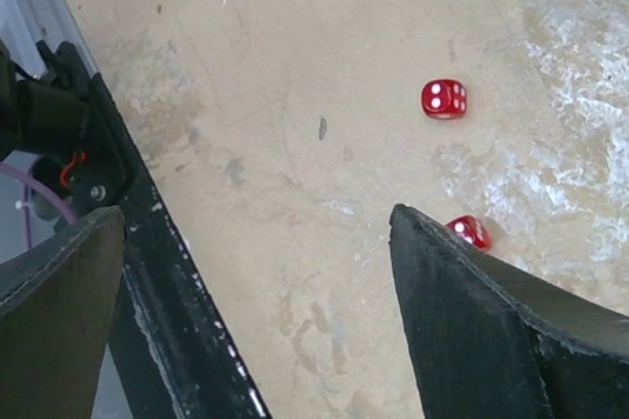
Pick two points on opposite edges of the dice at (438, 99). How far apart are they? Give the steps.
Physical size ≈ 2.2 cm
Edges: (421, 99), (466, 99)
Size in pixels = 466 − 421 = 45 px
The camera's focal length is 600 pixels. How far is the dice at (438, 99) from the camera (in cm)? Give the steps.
Distance from the camera = focal length × physical size ÷ size in pixels = 600 × 2.2 ÷ 45 = 29.3 cm
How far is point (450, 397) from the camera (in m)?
0.10
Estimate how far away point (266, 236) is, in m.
0.39
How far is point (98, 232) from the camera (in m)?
0.12
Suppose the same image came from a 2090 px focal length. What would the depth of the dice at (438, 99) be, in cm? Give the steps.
Distance from the camera = focal length × physical size ÷ size in pixels = 2090 × 2.2 ÷ 45 = 102.2 cm
